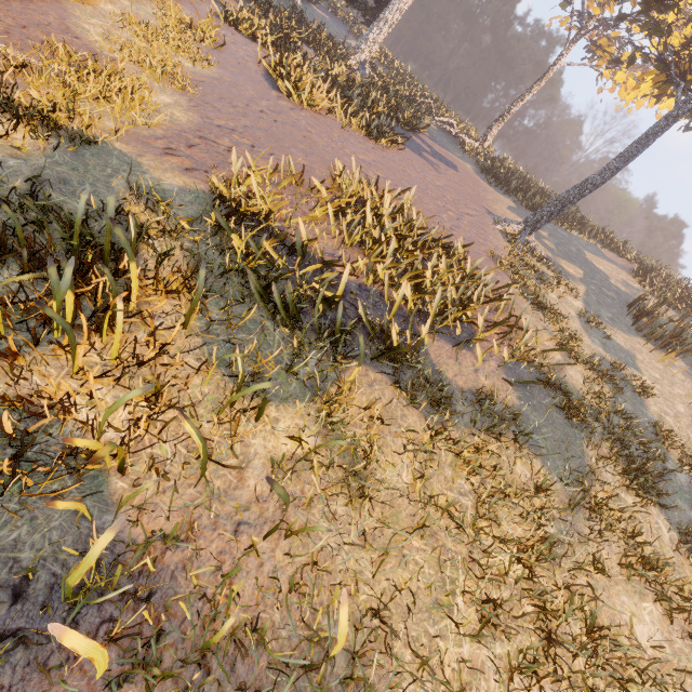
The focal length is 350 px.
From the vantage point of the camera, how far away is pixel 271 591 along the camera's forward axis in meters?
2.94

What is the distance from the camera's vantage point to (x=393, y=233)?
8.38 metres

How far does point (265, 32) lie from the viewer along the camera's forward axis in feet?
51.6

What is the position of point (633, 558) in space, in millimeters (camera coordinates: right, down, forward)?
(4288, 3173, 5168)

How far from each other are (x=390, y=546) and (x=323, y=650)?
3.78 feet

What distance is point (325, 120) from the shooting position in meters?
12.9

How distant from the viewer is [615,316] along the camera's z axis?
14336mm

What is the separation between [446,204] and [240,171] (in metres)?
9.18

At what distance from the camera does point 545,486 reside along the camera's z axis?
5.30 metres

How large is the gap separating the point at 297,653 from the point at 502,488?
340cm

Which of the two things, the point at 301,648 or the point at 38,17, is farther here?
the point at 38,17

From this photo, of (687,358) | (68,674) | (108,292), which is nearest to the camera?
(68,674)

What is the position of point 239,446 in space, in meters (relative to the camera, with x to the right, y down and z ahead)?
(-1.11, 1.04, 3.61)

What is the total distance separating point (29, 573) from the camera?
228 cm

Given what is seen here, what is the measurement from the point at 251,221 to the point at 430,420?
467 centimetres

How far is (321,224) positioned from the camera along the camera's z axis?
25.1 ft

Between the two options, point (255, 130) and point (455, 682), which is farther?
point (255, 130)

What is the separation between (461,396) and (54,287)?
5385 mm

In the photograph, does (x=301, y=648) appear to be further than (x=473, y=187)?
No

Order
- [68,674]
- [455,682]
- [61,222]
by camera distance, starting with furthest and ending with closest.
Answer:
[61,222]
[455,682]
[68,674]

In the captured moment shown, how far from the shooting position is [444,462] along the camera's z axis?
492cm

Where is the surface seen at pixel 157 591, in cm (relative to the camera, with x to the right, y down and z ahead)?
(-141, 184, 259)

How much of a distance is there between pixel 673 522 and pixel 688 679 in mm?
2992
